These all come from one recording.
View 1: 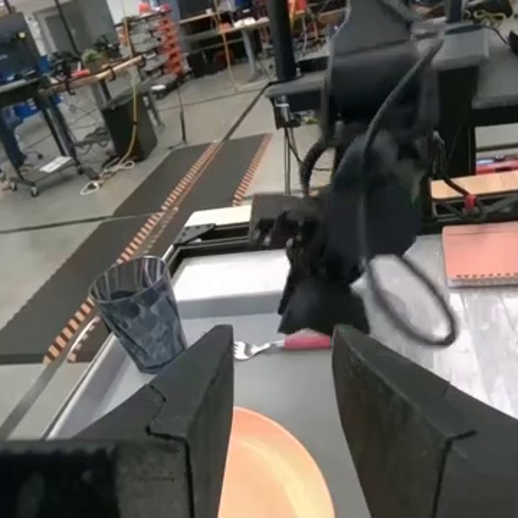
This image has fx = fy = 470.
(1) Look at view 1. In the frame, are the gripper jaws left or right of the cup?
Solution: Right
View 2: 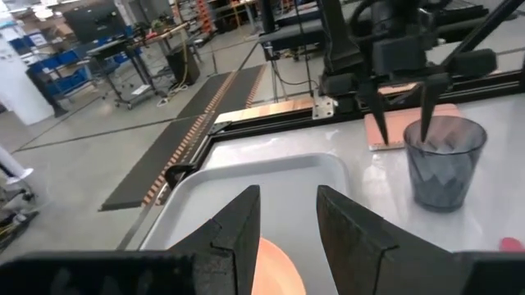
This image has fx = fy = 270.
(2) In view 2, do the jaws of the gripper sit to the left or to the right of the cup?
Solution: Left
